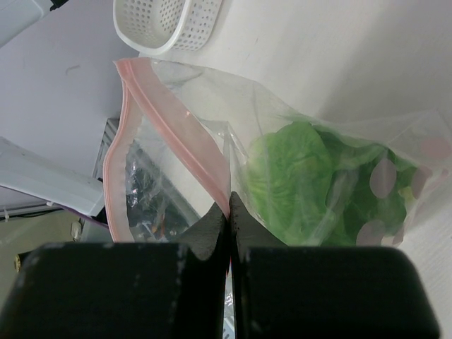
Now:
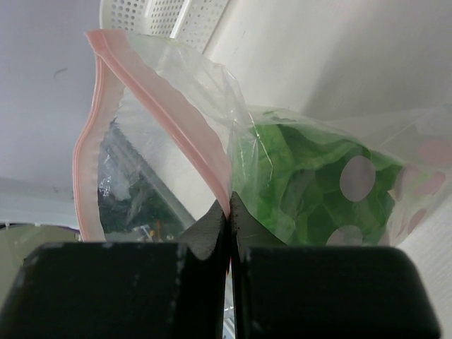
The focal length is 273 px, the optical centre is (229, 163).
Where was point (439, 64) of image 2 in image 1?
[443, 81]
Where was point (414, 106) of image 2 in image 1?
[419, 117]
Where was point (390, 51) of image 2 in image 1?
[398, 66]
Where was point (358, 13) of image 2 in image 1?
[369, 30]
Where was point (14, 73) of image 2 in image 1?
[29, 69]
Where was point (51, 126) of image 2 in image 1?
[60, 122]
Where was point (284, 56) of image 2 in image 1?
[297, 66]
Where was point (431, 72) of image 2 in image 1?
[435, 87]
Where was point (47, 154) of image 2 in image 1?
[53, 150]
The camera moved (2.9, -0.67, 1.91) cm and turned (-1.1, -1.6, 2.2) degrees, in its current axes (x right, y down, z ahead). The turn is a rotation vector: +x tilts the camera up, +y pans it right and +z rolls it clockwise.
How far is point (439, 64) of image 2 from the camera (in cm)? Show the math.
In image 1: (443, 81)
Lens distortion: small
With the camera's turn undone = (443, 81) rotated by (1.1, 1.6, -2.2) degrees = (453, 65)
Disparity in x = 453 − 439 = 14 px
Pixels from centre = 453 − 229 = 224 px
Depth = (focal length × move right − pixels from centre × move ahead) / disparity = (273 × 2.9 − 224 × 1.91) / 14 = (791.7 − 427.84) / 14 = 363.86 / 14 = 26.0 cm
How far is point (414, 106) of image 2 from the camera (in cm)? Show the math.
In image 1: (419, 117)
Lens distortion: small
With the camera's turn undone = (419, 117) rotated by (1.1, 1.6, -2.2) degrees = (429, 103)
Disparity in x = 429 − 414 = 15 px
Pixels from centre = 429 − 229 = 200 px
Depth = (focal length × move right − pixels from centre × move ahead) / disparity = (273 × 2.9 − 200 × 1.91) / 15 = (791.7 − 382) / 15 = 409.7 / 15 = 27.3 cm
